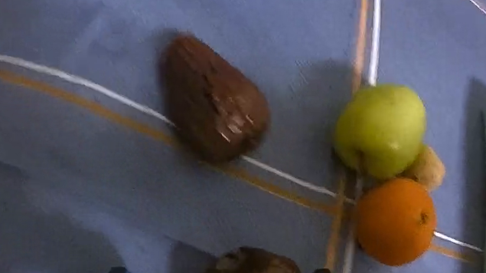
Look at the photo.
Can I get the width of the dark brown fruit @ x=218, y=113? Use a full sentence.
To grasp the dark brown fruit @ x=218, y=113, the gripper must open about 3.3 cm.
